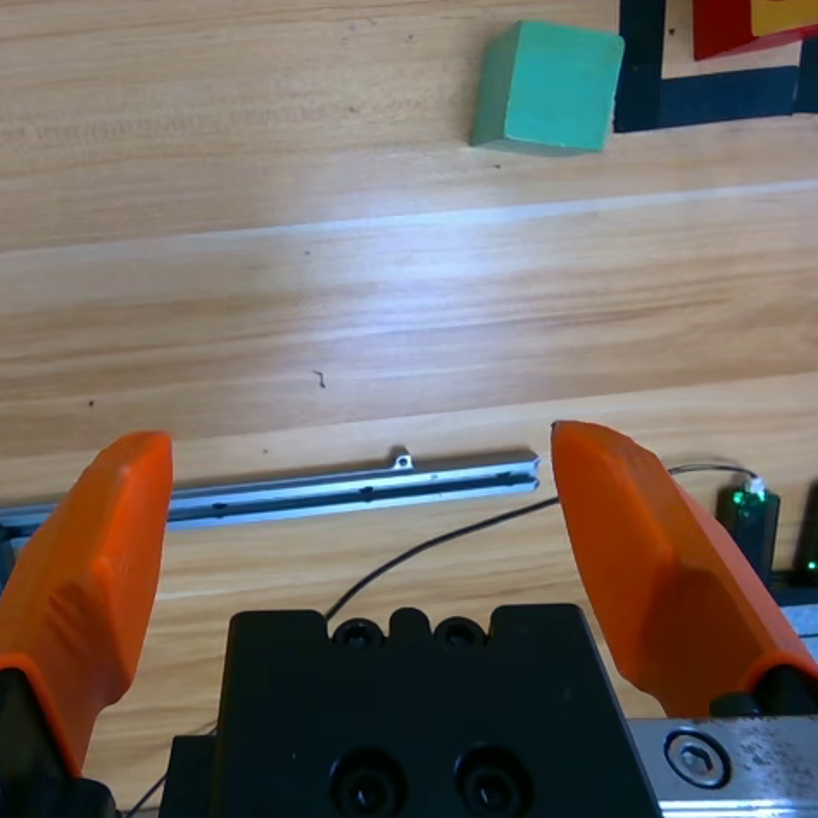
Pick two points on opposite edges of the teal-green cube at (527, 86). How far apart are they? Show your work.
Real span: about 5.3 cm
Opposite edges: (480, 79), (613, 99)
Span in the image = sqrt((613 - 480)^2 + (99 - 79)^2) = 134 px
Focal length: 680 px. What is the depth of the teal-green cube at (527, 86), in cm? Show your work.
Distance from the camera = focal length * real span / span in the image = 680 * 5.3 / 134 = 26.9 cm
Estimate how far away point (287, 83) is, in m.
0.276
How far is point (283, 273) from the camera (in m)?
0.298
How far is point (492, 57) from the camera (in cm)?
26.8
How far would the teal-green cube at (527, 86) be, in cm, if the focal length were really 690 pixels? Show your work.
Distance from the camera = focal length * real span / span in the image = 690 * 5.3 / 134 = 27.3 cm
